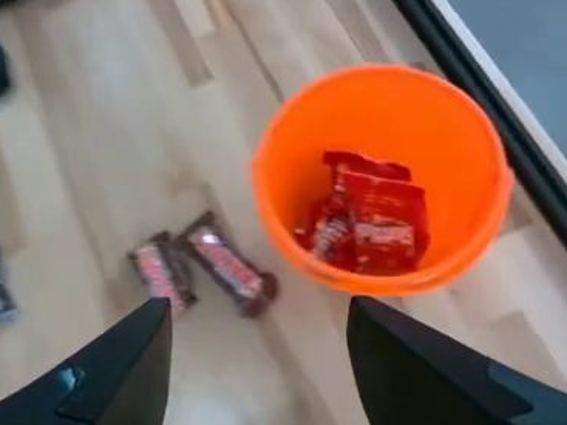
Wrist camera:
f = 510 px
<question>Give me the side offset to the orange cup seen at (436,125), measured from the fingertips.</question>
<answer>right 5.1 in</answer>
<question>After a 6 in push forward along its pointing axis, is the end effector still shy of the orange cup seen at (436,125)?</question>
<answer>yes</answer>
